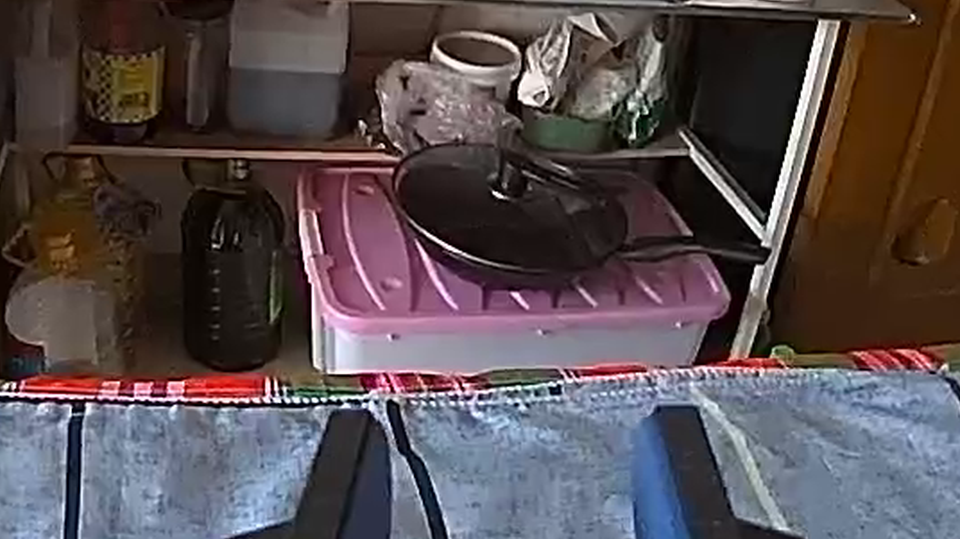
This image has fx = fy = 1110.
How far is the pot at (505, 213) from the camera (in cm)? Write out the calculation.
True span ≈ 45.0 cm
Edge pixels: (395, 199), (761, 255)
Span in pixels = √((761 - 395)² + (255 - 199)²) = 370 px
Depth = focal length × true span / span in pixels = 1110 × 45.0 / 370 = 135.0 cm
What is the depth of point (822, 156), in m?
1.506
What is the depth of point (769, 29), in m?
1.492
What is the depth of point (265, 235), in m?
1.537
